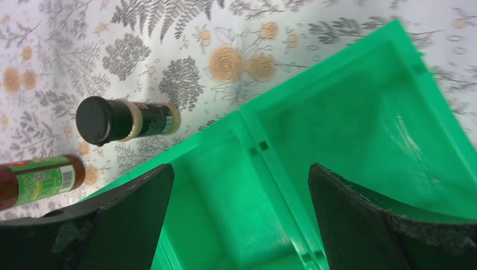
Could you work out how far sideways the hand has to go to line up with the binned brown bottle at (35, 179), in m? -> For the binned brown bottle at (35, 179): 0.240 m left.
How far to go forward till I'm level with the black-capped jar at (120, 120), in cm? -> Around 5.8 cm forward.
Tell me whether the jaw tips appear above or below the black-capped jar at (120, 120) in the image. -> The jaw tips appear below the black-capped jar at (120, 120) in the image.
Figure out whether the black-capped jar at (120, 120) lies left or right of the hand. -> Left, judging by the image.
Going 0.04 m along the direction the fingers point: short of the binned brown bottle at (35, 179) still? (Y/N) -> Y
